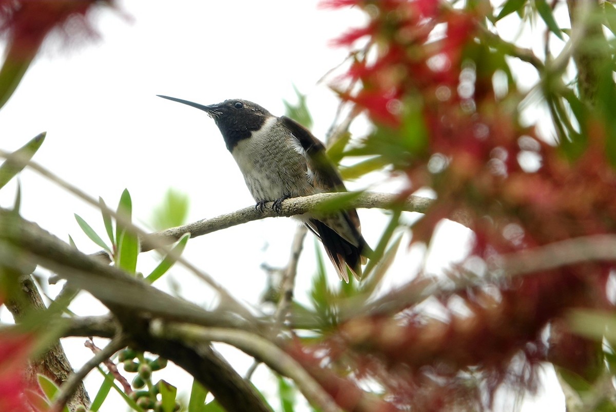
The perched hummingbird at column 287, row 172 appears at a camera distance of 33.3 cm.
In real life, the perched hummingbird at column 287, row 172 is about 8.5 cm long.
The real-world width of the perched hummingbird at column 287, row 172 is close to 2.9 cm.
